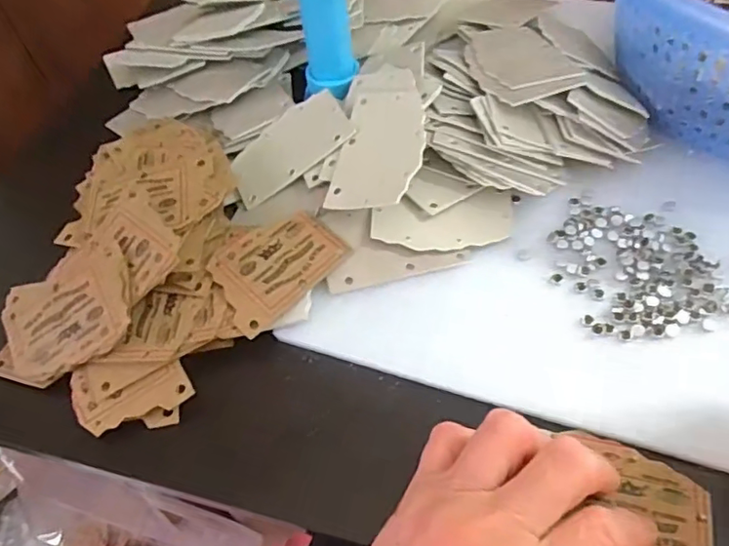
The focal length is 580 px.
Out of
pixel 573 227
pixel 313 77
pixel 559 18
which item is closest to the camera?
pixel 573 227

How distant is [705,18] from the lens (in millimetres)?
292

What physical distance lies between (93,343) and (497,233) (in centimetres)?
23.3

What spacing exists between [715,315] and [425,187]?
0.565ft

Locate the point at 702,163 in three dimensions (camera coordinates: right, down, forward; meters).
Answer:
(0.214, -0.070, 0.365)

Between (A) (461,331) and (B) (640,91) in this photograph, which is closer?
(A) (461,331)

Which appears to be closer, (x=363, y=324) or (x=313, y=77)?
(x=363, y=324)

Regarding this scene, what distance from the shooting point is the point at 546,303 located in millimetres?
315

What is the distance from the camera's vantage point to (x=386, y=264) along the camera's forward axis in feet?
1.100

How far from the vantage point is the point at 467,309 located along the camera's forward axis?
0.320 m

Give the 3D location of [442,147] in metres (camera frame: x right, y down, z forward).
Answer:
(0.048, -0.077, 0.352)

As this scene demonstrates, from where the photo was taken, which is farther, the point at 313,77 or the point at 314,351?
the point at 313,77

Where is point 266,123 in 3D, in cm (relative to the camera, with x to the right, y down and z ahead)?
(-6.7, -10.2, 39.4)

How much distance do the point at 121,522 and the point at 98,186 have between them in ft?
2.446

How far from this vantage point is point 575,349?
0.299 m

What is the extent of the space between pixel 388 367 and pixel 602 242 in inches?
5.70

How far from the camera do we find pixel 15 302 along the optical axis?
0.331m

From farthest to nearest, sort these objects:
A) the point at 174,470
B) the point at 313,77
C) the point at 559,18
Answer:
the point at 559,18 > the point at 313,77 > the point at 174,470

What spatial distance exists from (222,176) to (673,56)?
274 millimetres

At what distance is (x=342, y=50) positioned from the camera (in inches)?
15.62

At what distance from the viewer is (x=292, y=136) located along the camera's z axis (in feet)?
1.245

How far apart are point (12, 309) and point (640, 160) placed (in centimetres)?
38.5

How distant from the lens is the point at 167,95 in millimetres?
428
